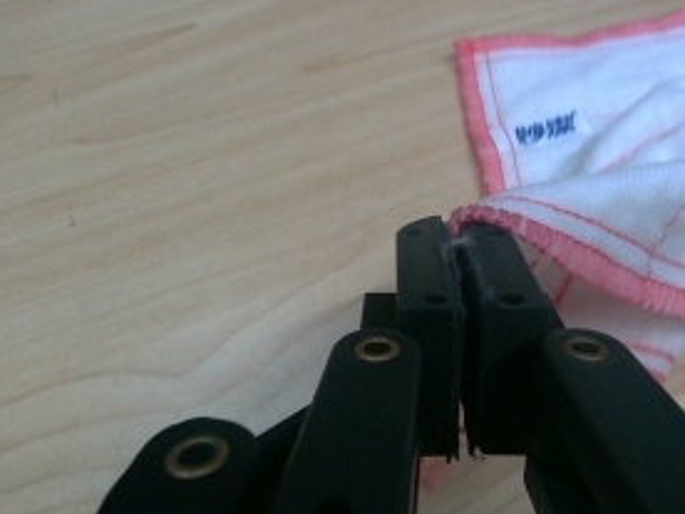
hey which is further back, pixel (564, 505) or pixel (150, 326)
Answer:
Pixel (150, 326) is farther.
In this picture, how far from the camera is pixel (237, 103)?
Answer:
Estimated at 21.5 centimeters.
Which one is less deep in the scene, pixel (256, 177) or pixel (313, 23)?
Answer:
Pixel (256, 177) is closest.
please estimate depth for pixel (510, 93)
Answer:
Estimated at 19.5 centimeters.
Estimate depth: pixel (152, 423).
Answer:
15.1 centimeters, roughly.
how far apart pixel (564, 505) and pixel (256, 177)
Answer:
It comes to 15.2 centimeters.
